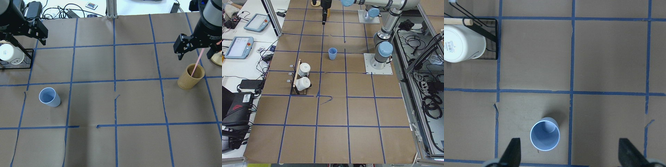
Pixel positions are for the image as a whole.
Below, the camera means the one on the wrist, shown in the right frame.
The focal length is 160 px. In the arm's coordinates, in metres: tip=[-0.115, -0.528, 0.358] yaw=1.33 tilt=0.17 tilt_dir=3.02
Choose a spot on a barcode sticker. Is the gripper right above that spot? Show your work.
Barcode sticker: pixel (452, 47)
Going straight down, the gripper lands at: (563, 107)
Error right in the picture: about -0.259 m
Error up in the picture: about 0.162 m
Picture right, in the arm's axes = (cos(yaw), sin(yaw)) = (cos(1.33), sin(1.33)) = (0.238, 0.971)
Picture up, in the arm's axes = (-sin(yaw), cos(yaw)) = (-0.971, 0.238)
Move = error right * picture right + error up * picture up = -0.259 * (0.238, 0.971) + 0.162 * (-0.971, 0.238) = (-0.219, -0.213) m
New position = tip + move = (-0.115, -0.528) + (-0.219, -0.213) = (-0.334, -0.741) m
Distance to move = sqrt((-0.219)^2 + (-0.213)^2) = 0.305 m
Lined up (within 0.02 m)? 0.305 >= 0.02, so no
